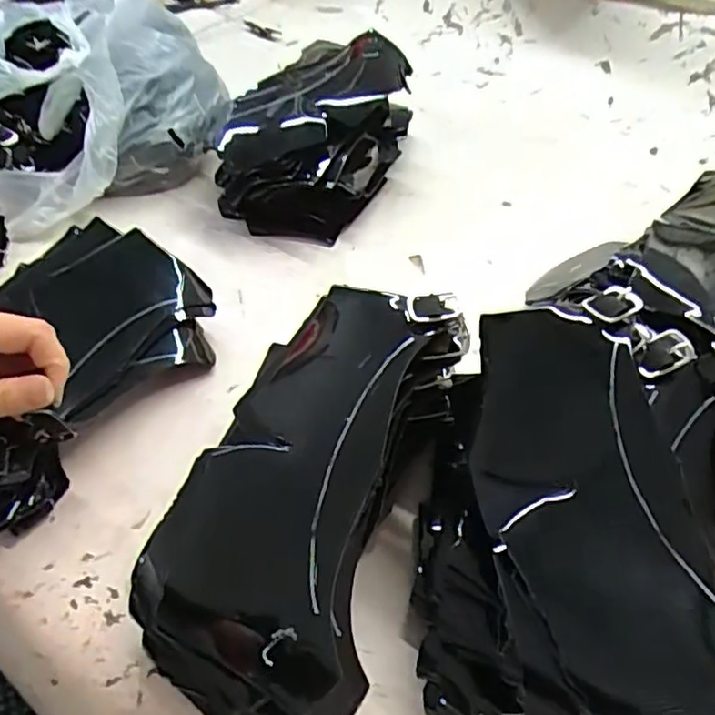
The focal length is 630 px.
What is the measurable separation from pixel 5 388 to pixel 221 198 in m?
0.274

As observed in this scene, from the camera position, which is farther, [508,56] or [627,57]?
[508,56]

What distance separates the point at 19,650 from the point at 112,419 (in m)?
0.126

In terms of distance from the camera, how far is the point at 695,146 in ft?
1.988

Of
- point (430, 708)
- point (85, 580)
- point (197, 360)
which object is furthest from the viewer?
point (197, 360)

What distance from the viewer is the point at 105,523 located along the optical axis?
332 millimetres

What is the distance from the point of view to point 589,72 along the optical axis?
25.88 inches

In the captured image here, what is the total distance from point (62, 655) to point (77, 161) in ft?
1.198

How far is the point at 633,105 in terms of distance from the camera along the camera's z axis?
0.623m

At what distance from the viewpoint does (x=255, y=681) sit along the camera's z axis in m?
0.249

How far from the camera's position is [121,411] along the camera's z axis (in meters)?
0.377

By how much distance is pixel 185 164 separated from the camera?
0.555 meters

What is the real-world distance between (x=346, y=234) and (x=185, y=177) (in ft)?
0.544

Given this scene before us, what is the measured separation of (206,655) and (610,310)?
0.750 feet

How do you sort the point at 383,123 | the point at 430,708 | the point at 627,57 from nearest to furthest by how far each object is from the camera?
the point at 430,708, the point at 383,123, the point at 627,57

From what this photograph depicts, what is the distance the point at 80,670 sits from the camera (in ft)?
0.929

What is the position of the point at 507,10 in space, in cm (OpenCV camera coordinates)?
(17.2, -40.0, 72.7)

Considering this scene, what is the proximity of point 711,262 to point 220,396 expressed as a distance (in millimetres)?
307

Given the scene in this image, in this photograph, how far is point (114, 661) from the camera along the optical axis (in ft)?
0.934

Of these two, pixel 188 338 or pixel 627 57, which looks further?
pixel 627 57

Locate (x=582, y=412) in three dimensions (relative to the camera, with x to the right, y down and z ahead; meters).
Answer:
(0.113, 0.028, 0.318)

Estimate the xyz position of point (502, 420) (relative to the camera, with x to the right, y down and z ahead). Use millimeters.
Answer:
(76, 33, 330)

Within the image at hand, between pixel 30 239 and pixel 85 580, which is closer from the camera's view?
pixel 85 580
